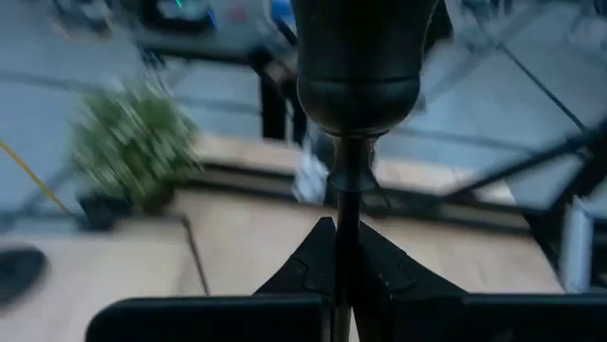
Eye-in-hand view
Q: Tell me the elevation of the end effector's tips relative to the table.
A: About 33.3cm
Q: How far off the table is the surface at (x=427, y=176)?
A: About 0.0cm
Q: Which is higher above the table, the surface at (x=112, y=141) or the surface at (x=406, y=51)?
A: The surface at (x=406, y=51)
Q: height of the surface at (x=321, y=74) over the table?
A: About 38.7cm
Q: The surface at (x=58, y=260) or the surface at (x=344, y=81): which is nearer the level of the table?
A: The surface at (x=58, y=260)
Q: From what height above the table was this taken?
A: About 42.0cm
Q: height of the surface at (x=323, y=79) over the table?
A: About 38.7cm
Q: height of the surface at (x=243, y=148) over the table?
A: About 0.0cm
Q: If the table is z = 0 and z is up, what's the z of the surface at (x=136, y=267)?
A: About 14.9cm
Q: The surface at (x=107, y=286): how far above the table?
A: About 14.9cm
